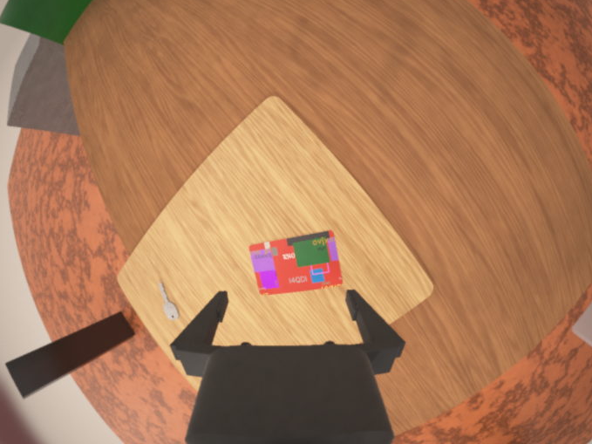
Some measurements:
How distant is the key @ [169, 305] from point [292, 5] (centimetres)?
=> 40 cm
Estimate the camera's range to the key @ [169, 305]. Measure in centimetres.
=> 27 cm
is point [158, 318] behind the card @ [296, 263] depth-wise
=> Yes
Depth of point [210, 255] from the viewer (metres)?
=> 0.26 m
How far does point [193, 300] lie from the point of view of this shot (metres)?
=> 0.27 m
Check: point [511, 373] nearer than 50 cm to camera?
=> No
